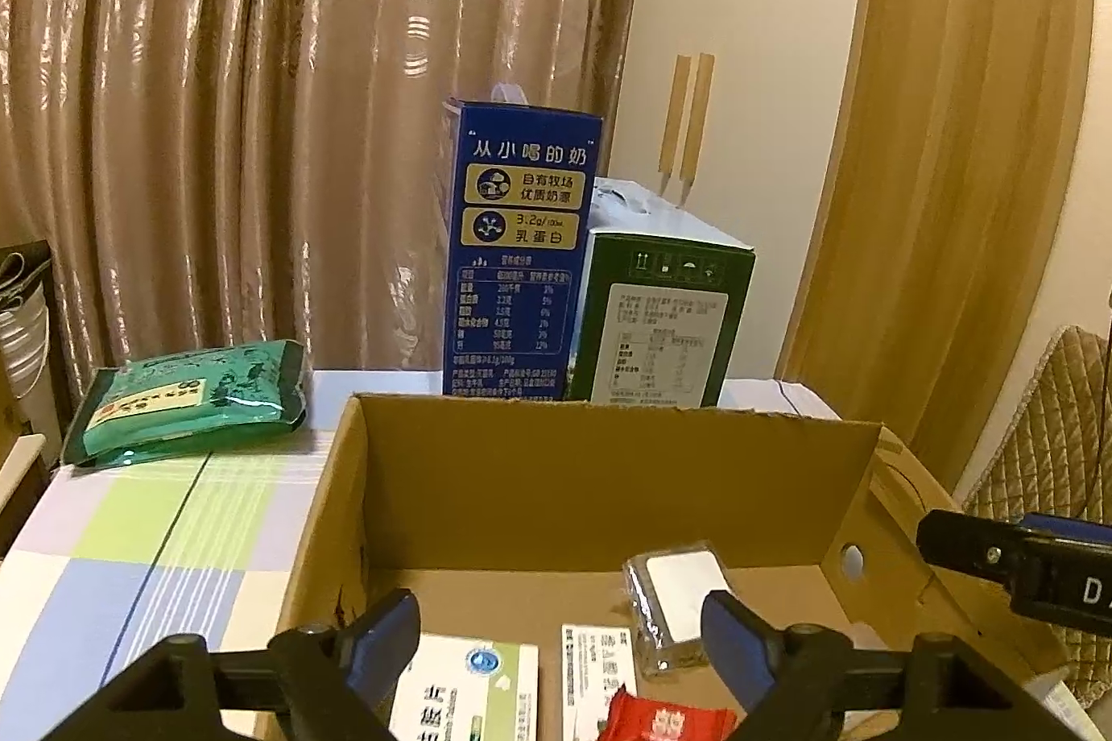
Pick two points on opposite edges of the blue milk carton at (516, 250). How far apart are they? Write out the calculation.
True size: about 9.2 cm
Endpoints: (446, 248), (585, 253)
Size in the image = sqrt((585 - 446)^2 + (253 - 248)^2) = 139 px
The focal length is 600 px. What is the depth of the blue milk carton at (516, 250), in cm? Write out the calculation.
Depth = focal length * true size / size in the image = 600 * 9.2 / 139 = 39.7 cm
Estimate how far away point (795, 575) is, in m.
0.410
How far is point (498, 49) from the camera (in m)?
1.075
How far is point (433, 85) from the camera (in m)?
1.085
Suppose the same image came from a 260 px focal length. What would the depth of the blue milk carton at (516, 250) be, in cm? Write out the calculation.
Depth = focal length * true size / size in the image = 260 * 9.2 / 139 = 17.2 cm
